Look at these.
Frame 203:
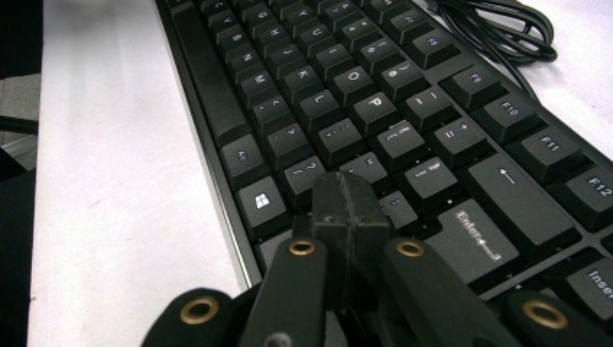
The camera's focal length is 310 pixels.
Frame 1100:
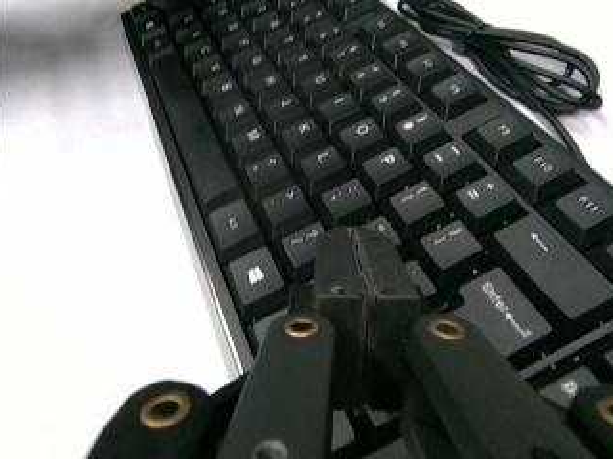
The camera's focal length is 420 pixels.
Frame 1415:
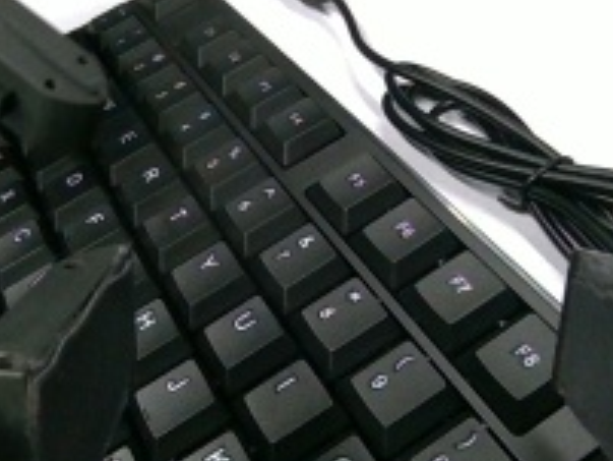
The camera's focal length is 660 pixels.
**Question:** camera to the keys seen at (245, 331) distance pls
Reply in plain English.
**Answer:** Maybe 5.5 inches.

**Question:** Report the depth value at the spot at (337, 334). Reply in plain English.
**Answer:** The spot at (337, 334) sits about 5.2 inches away.

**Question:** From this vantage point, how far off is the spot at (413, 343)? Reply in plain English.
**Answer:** The spot at (413, 343) sits about 5.1 inches away.

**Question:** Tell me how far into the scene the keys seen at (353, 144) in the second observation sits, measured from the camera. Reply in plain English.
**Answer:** Looks like 6.1 inches.

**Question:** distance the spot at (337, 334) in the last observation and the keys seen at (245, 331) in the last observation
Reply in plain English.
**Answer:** Close to 0.8 inches.

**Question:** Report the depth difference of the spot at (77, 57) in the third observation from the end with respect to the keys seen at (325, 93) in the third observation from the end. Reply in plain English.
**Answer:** The gap is 3.2 inches.

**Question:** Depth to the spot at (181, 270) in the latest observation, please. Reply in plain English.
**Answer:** That's 6.0 inches.

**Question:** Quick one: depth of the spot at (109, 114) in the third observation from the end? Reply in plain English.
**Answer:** It's about 7.3 inches away.

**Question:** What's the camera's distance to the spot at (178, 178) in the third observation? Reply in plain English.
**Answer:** The depth is 6.8 inches.

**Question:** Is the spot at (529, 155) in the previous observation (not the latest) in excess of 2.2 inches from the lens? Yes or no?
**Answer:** yes

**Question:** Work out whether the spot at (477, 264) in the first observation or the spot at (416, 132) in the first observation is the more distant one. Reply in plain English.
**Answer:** I'd go with the spot at (416, 132) in the first observation.

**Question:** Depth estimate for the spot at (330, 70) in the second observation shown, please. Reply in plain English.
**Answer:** I'd say 7.4 inches.

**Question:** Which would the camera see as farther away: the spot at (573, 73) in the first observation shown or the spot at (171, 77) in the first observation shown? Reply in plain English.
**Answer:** The spot at (171, 77) in the first observation shown is further away.

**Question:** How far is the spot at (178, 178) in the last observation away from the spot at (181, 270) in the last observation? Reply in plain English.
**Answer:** 1.2 inches

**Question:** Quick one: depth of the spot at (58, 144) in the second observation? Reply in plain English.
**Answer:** It's 8.8 inches away.

